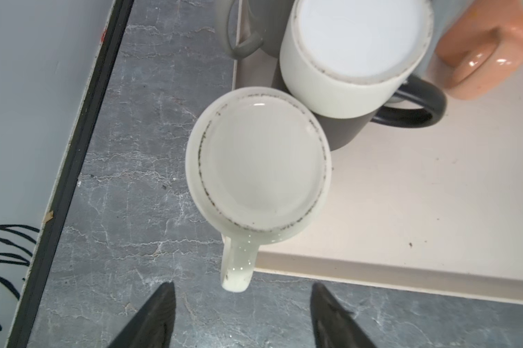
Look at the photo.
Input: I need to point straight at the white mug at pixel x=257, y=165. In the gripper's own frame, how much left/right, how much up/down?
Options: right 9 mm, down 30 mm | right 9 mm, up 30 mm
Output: right 9 mm, up 30 mm
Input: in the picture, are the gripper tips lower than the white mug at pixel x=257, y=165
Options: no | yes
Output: yes
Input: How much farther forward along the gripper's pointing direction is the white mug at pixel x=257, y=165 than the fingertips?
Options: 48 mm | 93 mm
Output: 48 mm
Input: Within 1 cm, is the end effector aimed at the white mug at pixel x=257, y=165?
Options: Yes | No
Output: No
